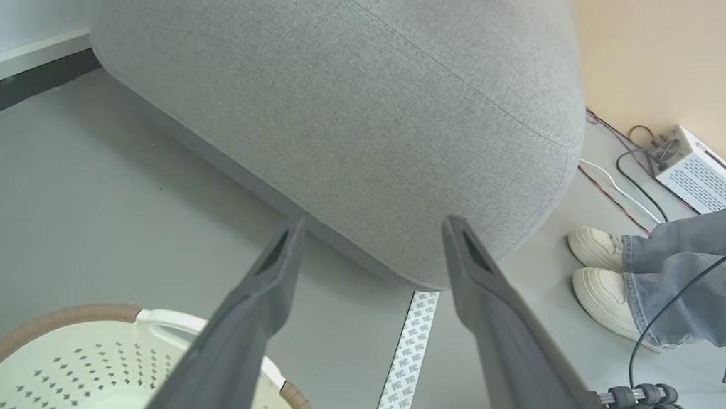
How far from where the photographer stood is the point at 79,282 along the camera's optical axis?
0.367 m

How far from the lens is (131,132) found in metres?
0.506

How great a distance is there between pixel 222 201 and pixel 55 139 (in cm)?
22.4

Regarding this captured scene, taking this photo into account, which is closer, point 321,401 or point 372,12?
point 372,12

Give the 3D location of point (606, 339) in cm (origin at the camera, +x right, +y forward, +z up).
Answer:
(47.8, 64.7, -26.6)

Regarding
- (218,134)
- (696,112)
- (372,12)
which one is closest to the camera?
(372,12)

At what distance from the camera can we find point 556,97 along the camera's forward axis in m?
0.343

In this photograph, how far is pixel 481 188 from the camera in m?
0.332

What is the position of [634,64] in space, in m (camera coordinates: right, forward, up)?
(0.948, 1.171, 0.491)

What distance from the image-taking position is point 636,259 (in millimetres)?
702

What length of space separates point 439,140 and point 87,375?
368mm

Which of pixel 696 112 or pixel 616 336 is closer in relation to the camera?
pixel 616 336

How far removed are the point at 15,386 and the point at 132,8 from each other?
352mm

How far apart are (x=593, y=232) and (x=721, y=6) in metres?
0.923

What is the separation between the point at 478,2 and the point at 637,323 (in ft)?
2.158

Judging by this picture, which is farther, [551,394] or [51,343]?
[51,343]

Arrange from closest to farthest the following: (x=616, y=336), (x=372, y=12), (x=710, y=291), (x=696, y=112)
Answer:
(x=372, y=12) → (x=710, y=291) → (x=616, y=336) → (x=696, y=112)

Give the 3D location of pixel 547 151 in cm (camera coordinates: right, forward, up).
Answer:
(17.7, 32.7, 5.1)

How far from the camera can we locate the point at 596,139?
121.0cm

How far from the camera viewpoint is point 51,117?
0.463 meters

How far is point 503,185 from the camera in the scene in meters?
0.330

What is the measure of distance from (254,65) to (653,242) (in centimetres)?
82.0

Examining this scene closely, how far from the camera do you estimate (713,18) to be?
3.329ft
